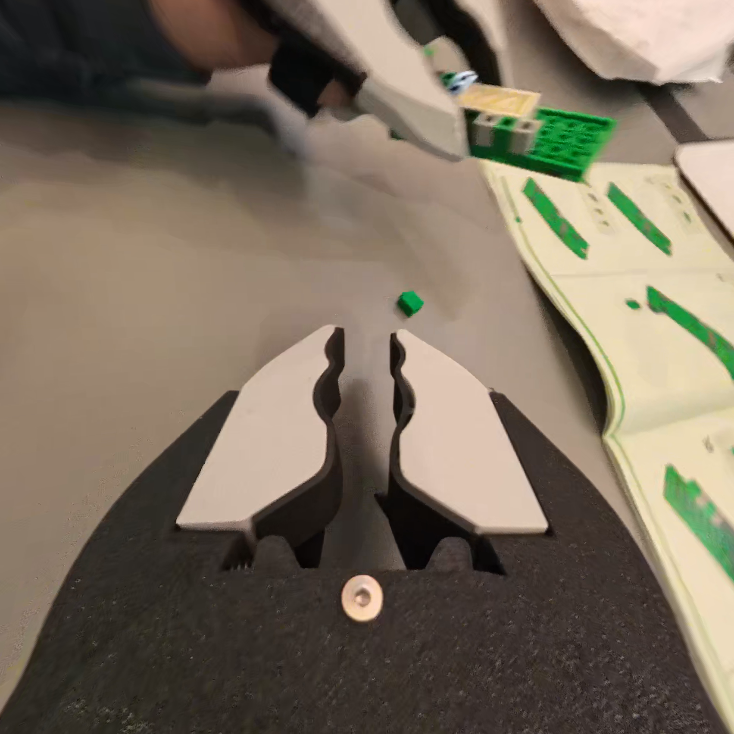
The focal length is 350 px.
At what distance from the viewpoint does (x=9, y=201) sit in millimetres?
150

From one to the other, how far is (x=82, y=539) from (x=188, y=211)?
145mm

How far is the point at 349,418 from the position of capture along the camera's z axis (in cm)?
15.4

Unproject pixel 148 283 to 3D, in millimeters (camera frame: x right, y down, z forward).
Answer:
(-97, -37, 153)

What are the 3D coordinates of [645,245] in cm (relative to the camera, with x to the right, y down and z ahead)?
(19.5, -8.5, 24.2)

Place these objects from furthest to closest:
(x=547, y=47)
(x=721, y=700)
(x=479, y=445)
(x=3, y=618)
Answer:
(x=547, y=47), (x=721, y=700), (x=3, y=618), (x=479, y=445)

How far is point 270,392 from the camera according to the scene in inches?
3.69

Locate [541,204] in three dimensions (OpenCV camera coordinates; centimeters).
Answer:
(11.8, -11.0, 23.2)

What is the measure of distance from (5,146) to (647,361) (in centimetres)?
33.3

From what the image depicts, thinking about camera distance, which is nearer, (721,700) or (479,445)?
(479,445)

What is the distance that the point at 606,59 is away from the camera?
280 millimetres

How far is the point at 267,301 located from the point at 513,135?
0.420ft

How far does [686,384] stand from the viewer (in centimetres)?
18.6

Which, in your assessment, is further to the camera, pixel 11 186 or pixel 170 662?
pixel 11 186

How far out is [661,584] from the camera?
16.0 centimetres

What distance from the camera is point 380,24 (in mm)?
124

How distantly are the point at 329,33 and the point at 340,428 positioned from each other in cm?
14.7

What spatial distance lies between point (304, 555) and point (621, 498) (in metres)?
0.153

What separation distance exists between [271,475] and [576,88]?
40.5 centimetres

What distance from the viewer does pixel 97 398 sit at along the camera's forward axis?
0.133 metres

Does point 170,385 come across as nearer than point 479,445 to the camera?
No

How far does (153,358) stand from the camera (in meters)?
0.142

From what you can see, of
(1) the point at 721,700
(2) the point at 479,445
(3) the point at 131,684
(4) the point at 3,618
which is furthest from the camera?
(1) the point at 721,700
